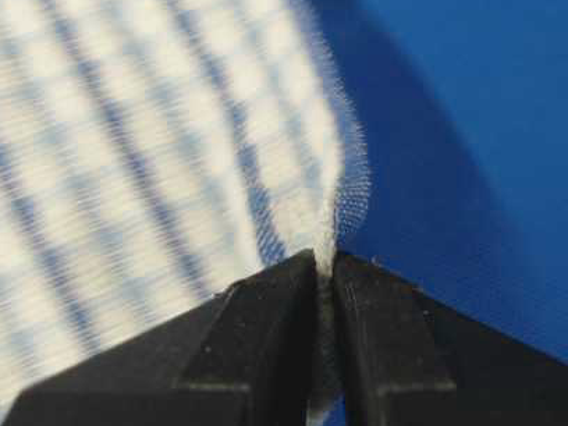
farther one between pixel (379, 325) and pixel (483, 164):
pixel (483, 164)
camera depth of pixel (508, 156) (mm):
215
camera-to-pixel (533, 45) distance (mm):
224
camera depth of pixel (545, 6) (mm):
227
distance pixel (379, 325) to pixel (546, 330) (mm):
106
